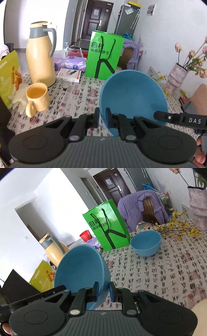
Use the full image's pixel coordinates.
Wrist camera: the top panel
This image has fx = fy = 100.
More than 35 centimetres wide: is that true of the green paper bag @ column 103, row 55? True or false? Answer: False
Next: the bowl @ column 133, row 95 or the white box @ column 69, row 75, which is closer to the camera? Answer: The bowl
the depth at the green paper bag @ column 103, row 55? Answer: 50.4 centimetres
